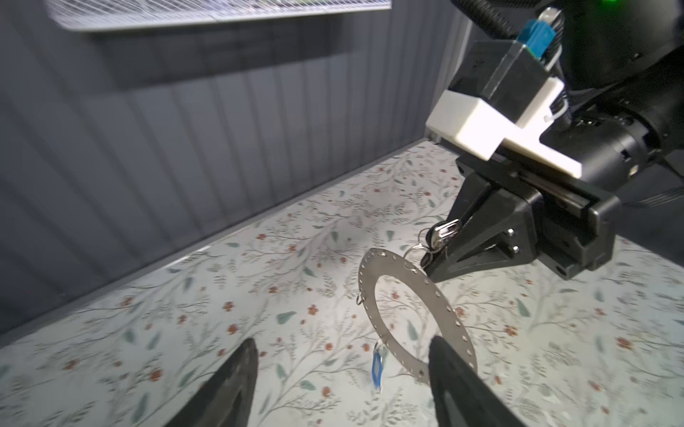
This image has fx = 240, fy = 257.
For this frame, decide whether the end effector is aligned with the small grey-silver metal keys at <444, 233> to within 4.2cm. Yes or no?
no

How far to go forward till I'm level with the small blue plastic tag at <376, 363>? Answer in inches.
~5.8in

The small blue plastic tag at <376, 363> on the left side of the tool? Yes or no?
no

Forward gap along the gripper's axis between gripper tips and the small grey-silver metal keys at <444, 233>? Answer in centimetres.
~8.9cm

